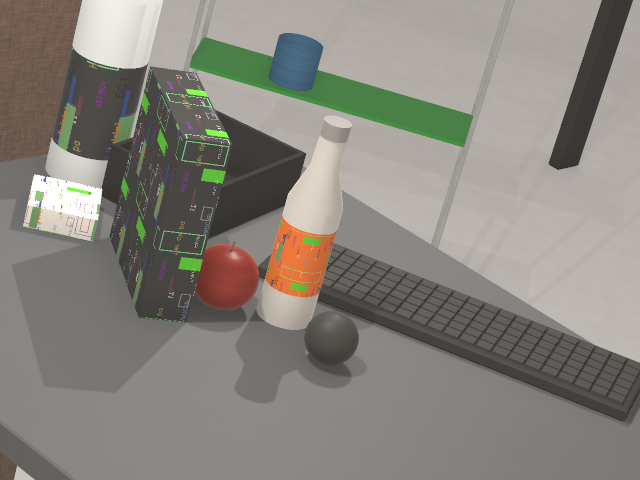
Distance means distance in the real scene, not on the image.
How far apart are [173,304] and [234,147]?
1.396 ft

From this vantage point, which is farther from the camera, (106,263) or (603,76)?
(603,76)

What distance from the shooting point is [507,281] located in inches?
191.23

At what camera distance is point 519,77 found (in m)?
6.141

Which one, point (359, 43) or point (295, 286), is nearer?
point (295, 286)

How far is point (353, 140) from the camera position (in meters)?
5.385

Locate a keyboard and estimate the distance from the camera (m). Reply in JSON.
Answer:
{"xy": [479, 332], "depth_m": 2.388}

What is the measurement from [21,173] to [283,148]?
31.8 centimetres

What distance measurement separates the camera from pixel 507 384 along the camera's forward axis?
7.645ft

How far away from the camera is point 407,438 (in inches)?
85.33

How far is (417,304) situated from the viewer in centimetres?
241.2

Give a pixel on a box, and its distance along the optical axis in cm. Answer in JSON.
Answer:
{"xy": [169, 194], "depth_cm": 219.4}

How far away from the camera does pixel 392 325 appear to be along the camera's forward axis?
237.4cm

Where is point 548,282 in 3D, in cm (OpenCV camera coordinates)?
(51.4, 9.6, 491.0)

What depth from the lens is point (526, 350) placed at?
7.800 ft

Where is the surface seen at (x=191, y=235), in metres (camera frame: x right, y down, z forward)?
(-0.131, -0.005, 2.222)

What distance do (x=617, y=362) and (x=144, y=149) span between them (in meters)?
0.573

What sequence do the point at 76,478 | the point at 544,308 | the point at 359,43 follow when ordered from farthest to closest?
the point at 359,43
the point at 544,308
the point at 76,478

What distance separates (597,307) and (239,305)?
8.699 ft
